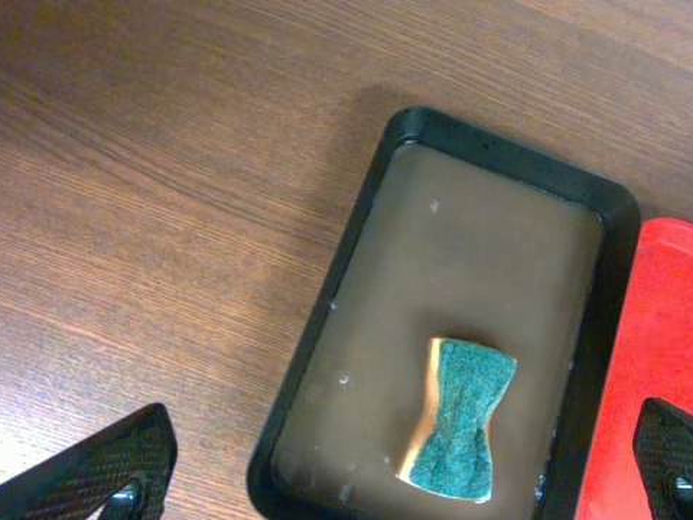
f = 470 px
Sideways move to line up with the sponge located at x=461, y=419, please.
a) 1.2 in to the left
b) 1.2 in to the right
b
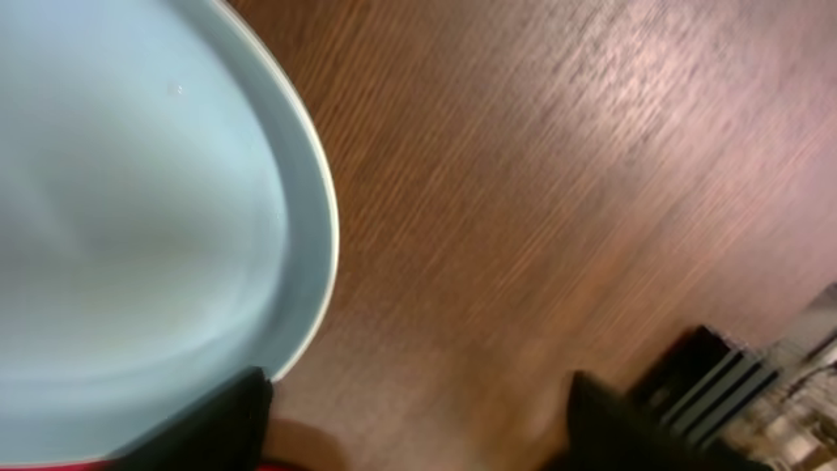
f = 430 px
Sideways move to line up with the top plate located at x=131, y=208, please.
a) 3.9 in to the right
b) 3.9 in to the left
b
